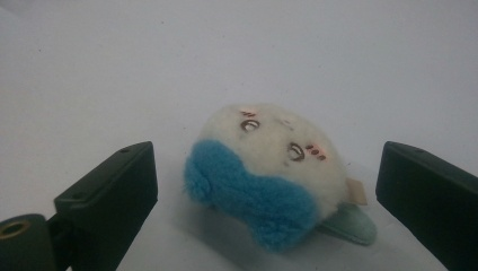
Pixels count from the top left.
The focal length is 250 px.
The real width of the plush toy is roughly 5 cm.
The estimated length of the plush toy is 9 cm.
